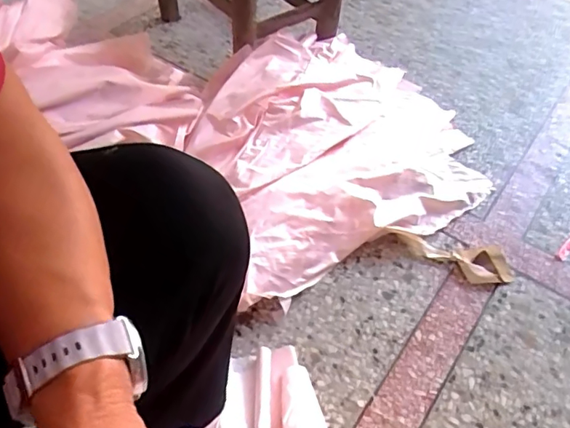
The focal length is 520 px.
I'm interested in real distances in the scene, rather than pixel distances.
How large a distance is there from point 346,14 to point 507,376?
86.8cm

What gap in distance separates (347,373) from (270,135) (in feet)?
1.339

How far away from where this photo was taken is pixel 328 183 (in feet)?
2.678

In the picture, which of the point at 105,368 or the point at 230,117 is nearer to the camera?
the point at 105,368

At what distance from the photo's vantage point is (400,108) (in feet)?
3.201

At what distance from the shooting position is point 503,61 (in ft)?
3.621

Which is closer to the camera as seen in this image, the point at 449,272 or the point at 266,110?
the point at 449,272

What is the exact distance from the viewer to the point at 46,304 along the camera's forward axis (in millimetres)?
252

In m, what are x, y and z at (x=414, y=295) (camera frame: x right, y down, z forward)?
(0.194, 0.121, 0.770)

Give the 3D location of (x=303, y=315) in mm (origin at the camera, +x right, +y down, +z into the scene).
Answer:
(27, 144, 743)

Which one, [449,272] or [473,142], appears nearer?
[449,272]

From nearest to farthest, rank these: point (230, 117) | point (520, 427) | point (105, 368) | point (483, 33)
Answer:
1. point (105, 368)
2. point (520, 427)
3. point (230, 117)
4. point (483, 33)

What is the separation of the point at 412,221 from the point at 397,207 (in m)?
0.034

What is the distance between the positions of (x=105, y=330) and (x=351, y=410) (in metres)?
0.490

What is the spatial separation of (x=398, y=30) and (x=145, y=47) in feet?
1.786

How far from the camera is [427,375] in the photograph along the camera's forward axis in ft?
2.279

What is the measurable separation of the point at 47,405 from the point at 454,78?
3.350ft

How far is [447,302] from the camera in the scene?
0.765m

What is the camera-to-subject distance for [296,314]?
744 millimetres

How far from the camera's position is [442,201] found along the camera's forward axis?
0.863 m

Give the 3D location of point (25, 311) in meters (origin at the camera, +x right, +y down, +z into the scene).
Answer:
(-0.123, 0.046, 0.255)

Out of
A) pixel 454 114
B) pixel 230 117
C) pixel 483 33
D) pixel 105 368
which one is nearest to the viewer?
pixel 105 368

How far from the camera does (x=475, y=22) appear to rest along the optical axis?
1.206 m
